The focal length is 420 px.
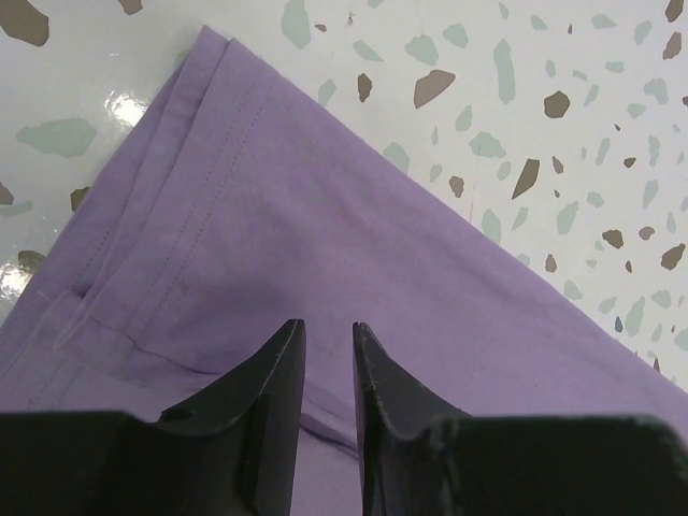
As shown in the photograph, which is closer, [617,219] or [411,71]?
[411,71]

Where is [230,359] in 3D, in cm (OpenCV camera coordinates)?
(-5.1, 4.2, 17.8)

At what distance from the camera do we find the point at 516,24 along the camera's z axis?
8.57 inches

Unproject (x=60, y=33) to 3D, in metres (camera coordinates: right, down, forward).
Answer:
(-0.106, -0.083, 0.151)

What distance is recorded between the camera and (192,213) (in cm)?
16.7

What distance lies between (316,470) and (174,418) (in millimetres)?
149

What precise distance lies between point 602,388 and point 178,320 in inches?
9.91

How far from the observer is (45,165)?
0.503 ft

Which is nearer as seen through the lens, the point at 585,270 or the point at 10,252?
the point at 10,252

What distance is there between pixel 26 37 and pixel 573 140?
26.0cm

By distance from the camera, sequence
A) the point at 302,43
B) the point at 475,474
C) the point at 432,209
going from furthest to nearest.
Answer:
the point at 432,209 → the point at 302,43 → the point at 475,474

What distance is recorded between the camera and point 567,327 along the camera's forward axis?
0.242 metres

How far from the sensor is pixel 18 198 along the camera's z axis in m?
0.151

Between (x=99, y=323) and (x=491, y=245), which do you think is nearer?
(x=99, y=323)

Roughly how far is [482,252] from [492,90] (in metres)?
0.084

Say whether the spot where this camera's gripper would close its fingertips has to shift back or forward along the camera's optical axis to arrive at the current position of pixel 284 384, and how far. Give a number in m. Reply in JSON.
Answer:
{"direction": "back", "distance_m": 0.041}

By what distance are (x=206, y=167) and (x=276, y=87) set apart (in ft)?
0.140

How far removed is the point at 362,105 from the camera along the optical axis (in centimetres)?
19.3

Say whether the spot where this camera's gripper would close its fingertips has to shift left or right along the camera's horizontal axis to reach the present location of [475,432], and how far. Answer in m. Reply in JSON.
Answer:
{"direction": "right", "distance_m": 0.018}

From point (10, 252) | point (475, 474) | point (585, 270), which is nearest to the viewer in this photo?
point (475, 474)

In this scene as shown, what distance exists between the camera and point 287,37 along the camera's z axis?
178 millimetres

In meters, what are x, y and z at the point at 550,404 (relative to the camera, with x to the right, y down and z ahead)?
(0.119, 0.085, 0.248)

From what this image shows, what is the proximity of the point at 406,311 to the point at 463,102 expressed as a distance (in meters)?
0.109

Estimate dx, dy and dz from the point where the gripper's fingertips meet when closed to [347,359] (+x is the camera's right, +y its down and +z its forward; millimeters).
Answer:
(7, 22, 52)

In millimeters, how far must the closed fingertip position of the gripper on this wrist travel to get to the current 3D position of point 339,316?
50

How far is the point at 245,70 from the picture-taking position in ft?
0.535

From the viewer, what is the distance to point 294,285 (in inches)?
7.41
